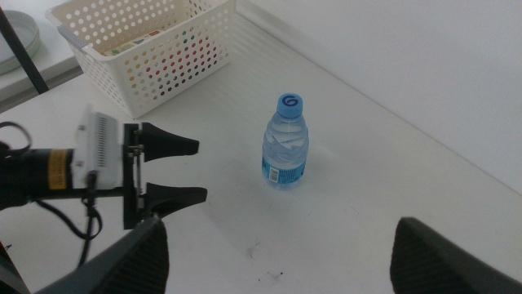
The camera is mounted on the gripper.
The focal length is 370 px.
the dustbin or the bottle farther away ... the dustbin
the bottle width across ... 6 cm
Distance (the dustbin near [164, 57], the bottle near [285, 151]) ... 26 cm
